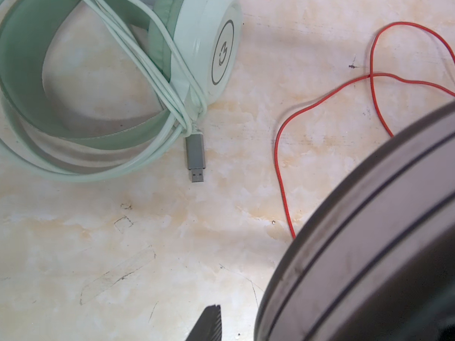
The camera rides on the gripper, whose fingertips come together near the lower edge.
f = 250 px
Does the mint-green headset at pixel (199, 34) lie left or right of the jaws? left
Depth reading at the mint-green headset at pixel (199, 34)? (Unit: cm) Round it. 18 cm
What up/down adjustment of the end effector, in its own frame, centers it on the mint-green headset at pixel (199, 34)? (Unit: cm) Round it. up: 9 cm
